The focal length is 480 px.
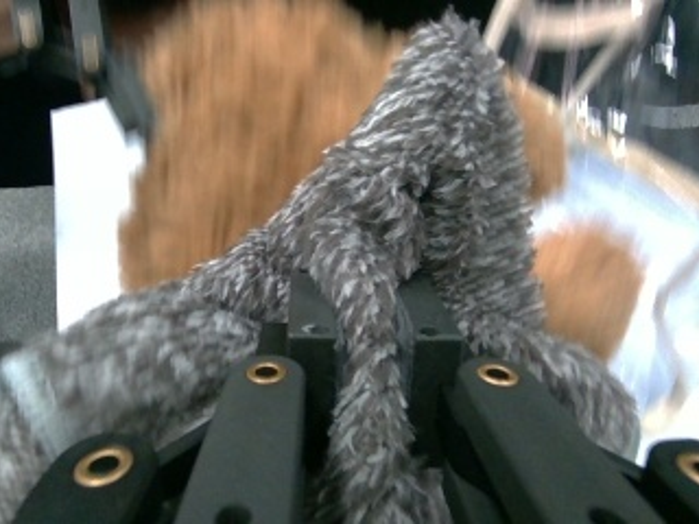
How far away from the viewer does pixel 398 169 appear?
92 mm

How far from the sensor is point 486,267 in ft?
0.335

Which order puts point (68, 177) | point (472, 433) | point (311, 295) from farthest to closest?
point (68, 177) → point (311, 295) → point (472, 433)

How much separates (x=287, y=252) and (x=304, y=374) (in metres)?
0.029

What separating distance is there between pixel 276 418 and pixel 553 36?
44.3 centimetres

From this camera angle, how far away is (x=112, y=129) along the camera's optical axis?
477mm

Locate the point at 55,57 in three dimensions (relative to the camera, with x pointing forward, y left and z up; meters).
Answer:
(0.165, 0.109, 0.076)

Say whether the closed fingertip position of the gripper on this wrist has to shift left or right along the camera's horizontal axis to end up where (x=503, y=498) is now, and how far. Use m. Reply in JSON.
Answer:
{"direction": "right", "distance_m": 0.019}

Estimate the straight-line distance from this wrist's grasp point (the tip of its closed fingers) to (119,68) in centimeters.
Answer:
12.2

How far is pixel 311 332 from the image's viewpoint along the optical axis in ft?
0.253

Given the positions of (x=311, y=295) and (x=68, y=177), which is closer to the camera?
(x=311, y=295)

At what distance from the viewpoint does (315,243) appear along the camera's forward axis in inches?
3.61

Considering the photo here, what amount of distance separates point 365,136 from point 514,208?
0.118 feet

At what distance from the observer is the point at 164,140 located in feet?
0.525

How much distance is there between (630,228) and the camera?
0.405 m

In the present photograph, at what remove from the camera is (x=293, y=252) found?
0.095 m

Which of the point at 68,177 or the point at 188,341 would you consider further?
the point at 68,177

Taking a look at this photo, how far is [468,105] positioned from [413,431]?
2.45 inches

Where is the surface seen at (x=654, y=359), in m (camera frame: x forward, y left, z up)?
(0.304, -0.183, -0.059)

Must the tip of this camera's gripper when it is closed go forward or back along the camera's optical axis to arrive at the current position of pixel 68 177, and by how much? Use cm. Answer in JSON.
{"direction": "forward", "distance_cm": 29.8}

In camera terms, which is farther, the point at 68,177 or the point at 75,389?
the point at 68,177

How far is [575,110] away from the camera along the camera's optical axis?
459 millimetres

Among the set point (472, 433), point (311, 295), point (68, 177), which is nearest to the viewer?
point (472, 433)

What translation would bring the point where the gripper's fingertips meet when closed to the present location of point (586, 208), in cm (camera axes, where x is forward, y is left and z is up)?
(30.9, -20.2, 5.2)

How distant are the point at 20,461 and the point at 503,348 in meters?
0.082

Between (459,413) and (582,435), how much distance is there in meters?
0.016

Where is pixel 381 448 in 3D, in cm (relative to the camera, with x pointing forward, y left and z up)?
(7.0, -0.4, -2.7)
